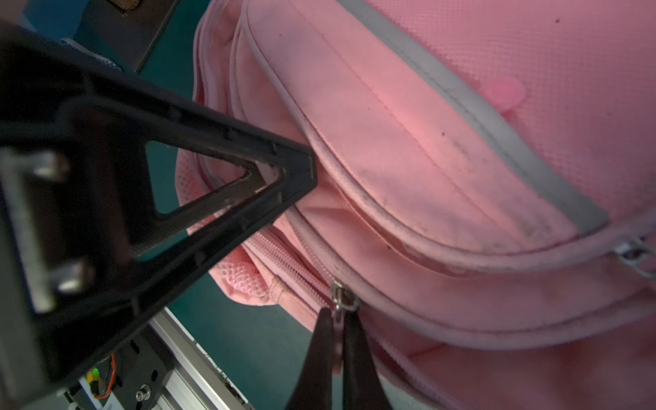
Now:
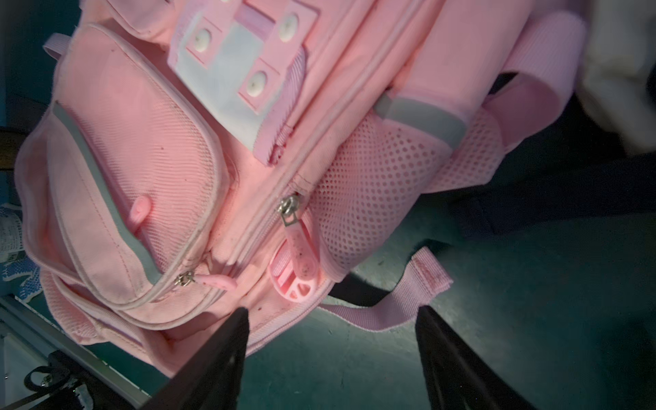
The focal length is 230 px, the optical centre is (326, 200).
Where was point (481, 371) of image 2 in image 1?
on the gripper
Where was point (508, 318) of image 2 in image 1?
out of view
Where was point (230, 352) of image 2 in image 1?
on the gripper
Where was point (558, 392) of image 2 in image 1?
out of view
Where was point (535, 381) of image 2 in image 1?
out of view
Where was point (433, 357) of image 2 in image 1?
on the gripper
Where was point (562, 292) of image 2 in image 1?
out of view
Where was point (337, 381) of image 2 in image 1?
out of view
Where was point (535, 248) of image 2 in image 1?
out of view
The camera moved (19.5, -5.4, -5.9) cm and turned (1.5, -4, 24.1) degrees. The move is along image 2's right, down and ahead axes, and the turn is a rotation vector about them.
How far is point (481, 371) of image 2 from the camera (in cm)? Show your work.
Match in image 1: it moves with the camera, so can't triangulate
Depth: about 6.6 cm
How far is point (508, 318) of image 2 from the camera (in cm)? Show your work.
Match in image 1: out of view, so can't triangulate
Depth: about 14.2 cm
